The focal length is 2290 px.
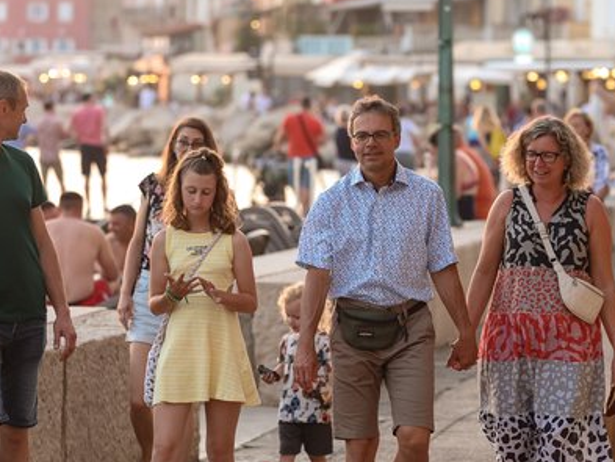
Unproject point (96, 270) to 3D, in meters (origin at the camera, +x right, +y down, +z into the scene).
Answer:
(-1.35, 0.25, 14.72)

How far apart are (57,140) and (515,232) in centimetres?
2714

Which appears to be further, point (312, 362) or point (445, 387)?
point (445, 387)

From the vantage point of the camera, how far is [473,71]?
6460 cm

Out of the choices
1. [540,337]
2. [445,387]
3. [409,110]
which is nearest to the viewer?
[540,337]

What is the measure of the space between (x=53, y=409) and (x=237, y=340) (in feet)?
4.04

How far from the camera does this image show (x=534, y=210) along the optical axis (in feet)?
24.3

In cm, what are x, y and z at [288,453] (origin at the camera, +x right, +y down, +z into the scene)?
(-8, 91, 939)

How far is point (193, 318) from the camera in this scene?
7817 millimetres

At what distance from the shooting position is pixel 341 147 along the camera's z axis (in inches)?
1181

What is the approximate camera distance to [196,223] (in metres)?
7.92

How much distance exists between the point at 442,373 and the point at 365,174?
7.10m

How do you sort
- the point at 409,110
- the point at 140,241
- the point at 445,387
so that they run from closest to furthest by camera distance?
the point at 140,241, the point at 445,387, the point at 409,110

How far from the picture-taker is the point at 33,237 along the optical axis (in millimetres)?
7775

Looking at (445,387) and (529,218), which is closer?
(529,218)

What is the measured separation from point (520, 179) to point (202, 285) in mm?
1136

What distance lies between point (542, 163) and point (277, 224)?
1123 centimetres

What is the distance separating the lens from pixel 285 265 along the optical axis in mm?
13525

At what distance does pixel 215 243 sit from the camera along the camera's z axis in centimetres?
789

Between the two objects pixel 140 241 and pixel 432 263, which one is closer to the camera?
pixel 432 263

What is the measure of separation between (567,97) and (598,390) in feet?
230

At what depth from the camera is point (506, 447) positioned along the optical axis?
753 cm

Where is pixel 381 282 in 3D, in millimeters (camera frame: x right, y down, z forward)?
(236, 166, 7362)
